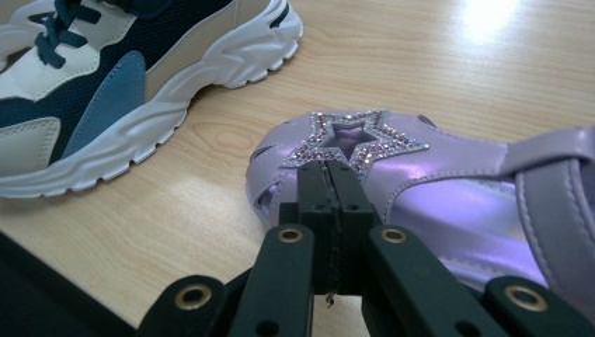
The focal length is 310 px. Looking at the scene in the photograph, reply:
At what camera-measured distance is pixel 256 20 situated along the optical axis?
0.193m

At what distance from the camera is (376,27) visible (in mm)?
242

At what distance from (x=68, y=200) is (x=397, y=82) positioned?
0.697 feet

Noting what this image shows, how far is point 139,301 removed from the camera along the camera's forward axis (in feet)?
0.442

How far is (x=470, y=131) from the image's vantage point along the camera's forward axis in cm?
17.1

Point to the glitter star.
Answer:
(354,141)

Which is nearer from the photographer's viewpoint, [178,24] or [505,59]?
[178,24]

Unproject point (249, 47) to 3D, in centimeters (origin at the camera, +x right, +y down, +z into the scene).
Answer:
(-3.1, -7.8, 19.7)

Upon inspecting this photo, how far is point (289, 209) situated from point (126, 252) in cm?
10.8

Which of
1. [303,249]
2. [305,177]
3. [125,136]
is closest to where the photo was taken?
[303,249]

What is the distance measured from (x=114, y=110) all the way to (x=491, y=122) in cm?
20.9

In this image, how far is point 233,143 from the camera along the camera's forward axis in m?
0.183

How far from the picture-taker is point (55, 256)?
152 millimetres

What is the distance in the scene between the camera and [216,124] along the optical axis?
19.5 centimetres

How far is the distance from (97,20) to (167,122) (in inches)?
2.44

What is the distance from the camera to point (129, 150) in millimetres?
174

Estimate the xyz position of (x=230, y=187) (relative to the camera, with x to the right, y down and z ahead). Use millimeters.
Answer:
(-36, 11, 165)
